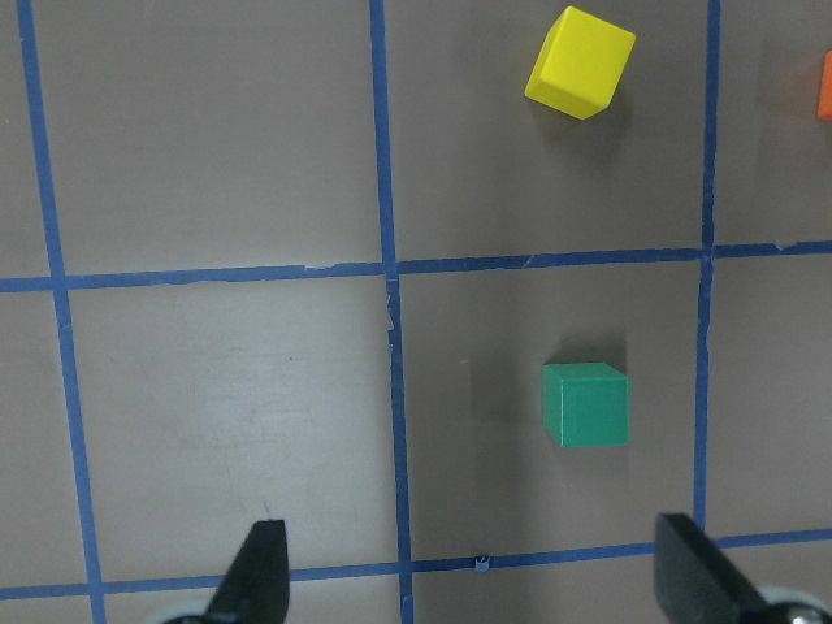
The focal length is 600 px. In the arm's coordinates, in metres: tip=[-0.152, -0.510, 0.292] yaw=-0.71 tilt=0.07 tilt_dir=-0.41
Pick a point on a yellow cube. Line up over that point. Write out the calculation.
Yellow cube: pixel (579, 60)
Where the gripper would land: (412, 355)
Offset right in the image ≈ 0.107 m
Offset up in the image ≈ 0.196 m
Image right, in the arm's axes = (cos(yaw), sin(yaw)) = (cos(-0.71), sin(-0.71)) = (0.758, -0.652)
Image up, in the arm's axes = (-sin(yaw), cos(yaw)) = (0.652, 0.758)
Move = offset right × image right + offset up × image up = 0.107 × (0.758, -0.652) + 0.196 × (0.652, 0.758) = (0.209, 0.079) m
Goal = tip + move = (-0.152, -0.510) + (0.209, 0.079) = (0.057, -0.431) m
Length of the move = √(0.209² + 0.079²) = 0.223 m
Already lined up (within 0.02 m)? 0.223 ≥ 0.02, so no
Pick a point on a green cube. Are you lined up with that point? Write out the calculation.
Green cube: pixel (584, 404)
Where the gripper would land: (412, 355)
Offset right in the image ≈ 0.115 m
Offset up in the image ≈ -0.031 m
Image right, in the arm's axes = (cos(yaw), sin(yaw)) = (cos(-0.71), sin(-0.71)) = (0.758, -0.652)
Image up, in the arm's axes = (-sin(yaw), cos(yaw)) = (0.652, 0.758)
Move = offset right × image right + offset up × image up = 0.115 × (0.758, -0.652) + (-0.031) × (0.652, 0.758) = (0.067, -0.098) m
Goal = tip + move = (-0.152, -0.510) + (0.067, -0.098) = (-0.085, -0.608) m
Length of the move = √(0.067² + (-0.098)²) = 0.119 m
Lined up (within 0.02 m)? 0.119 ≥ 0.02, so no
